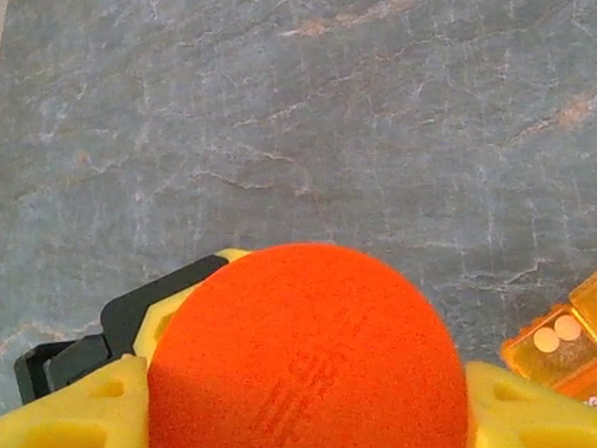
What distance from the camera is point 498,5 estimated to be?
0.283 meters

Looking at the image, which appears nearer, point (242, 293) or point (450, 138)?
point (242, 293)

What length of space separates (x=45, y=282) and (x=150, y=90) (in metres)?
0.197

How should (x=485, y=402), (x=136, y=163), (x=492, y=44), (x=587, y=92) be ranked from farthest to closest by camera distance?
1. (x=136, y=163)
2. (x=492, y=44)
3. (x=587, y=92)
4. (x=485, y=402)

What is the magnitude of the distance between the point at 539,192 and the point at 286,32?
188 mm

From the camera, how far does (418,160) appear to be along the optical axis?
1.006 ft

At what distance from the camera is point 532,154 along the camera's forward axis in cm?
27.3

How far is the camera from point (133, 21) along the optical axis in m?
0.447

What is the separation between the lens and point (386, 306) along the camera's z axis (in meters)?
0.084

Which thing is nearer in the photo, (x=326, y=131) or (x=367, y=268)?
(x=367, y=268)

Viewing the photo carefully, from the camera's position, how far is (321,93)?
13.55 inches

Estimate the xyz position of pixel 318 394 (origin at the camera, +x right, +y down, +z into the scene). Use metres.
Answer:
(0.003, 0.023, 0.080)

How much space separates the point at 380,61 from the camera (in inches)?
12.62

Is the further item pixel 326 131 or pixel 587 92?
pixel 326 131

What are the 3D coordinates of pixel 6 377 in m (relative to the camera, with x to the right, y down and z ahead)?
(-0.264, 0.138, 0.531)

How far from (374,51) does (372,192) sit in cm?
8.2

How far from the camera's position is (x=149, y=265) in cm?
42.7

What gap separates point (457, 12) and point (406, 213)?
0.112 m

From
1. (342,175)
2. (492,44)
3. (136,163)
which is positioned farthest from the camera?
(136,163)

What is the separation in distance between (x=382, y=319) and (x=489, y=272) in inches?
8.56

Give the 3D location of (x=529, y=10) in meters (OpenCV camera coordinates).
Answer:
(0.116, -0.107, 0.274)

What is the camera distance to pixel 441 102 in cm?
29.9
